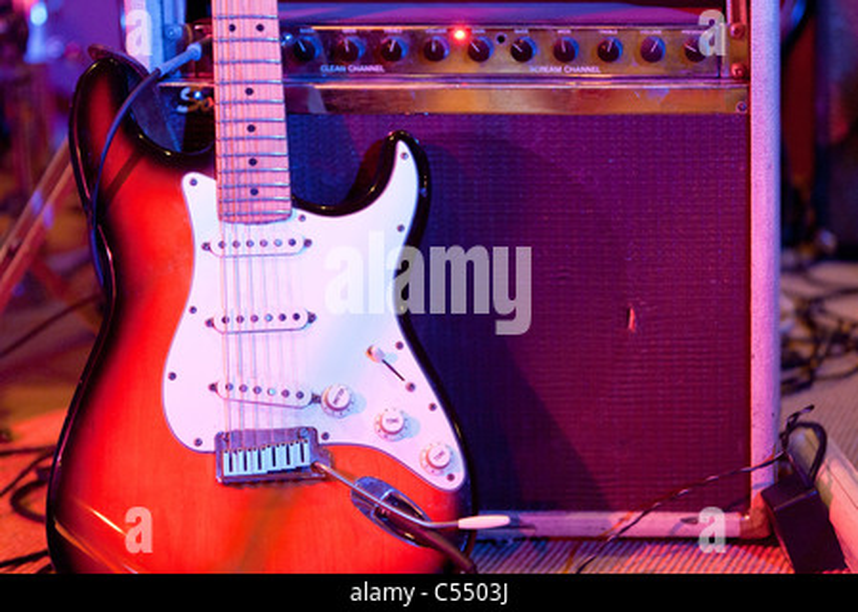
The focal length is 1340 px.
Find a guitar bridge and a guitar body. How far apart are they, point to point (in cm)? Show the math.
Guitar bridge: at (268, 456), depth: about 100.4 cm
Guitar body: at (243, 375), depth: about 102.1 cm
Offset in the image plane: about 6.3 cm
Depth offset = 102.1 - 100.4 = 1.7 cm
Straight-line distance = sqrt(offset in the image plane^2 + depth offset^2) = sqrt(6.3^2 + 1.7^2) = 6.5 cm
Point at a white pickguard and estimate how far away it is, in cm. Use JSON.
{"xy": [300, 333], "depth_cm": 102.7}
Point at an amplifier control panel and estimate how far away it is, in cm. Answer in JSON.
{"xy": [507, 50], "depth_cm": 109.9}
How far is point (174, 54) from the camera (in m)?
1.113
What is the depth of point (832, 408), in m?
1.440
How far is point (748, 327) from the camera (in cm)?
113.2
